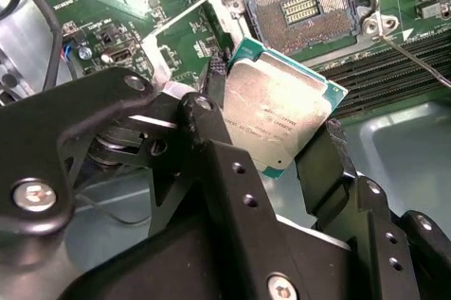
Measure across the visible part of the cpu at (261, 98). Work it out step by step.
Real size ≈ 4.2 cm
Endpoints: (227, 73), (312, 136)
Apparent size = √((312 - 227)² + (136 - 73)²) = 106 px
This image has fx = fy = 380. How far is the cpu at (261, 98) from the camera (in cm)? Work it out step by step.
Distance = focal length × real size / apparent size = 380 × 4.2 / 106 = 15.1 cm
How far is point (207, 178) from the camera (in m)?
0.088
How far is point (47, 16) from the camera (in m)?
0.212
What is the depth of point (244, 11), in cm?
21.6
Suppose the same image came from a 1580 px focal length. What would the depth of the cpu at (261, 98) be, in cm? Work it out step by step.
Distance = focal length × real size / apparent size = 1580 × 4.2 / 106 = 62.6 cm
